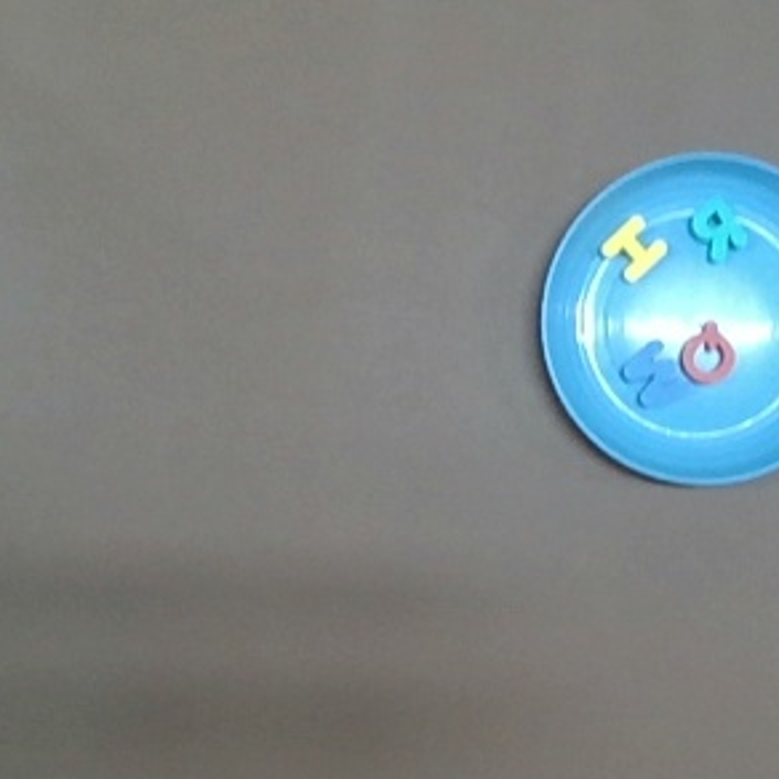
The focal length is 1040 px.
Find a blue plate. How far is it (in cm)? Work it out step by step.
Pixel: (708, 302)
Edges: (705, 153), (705, 484)
Size in the image = 484 - 153 = 331 px
Actual size ≈ 19.7 cm
Depth = focal length × actual size / size in the image = 1040 × 19.7 / 331 = 61.9 cm
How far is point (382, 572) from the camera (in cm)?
65.4
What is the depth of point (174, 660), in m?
0.660
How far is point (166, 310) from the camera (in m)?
0.647
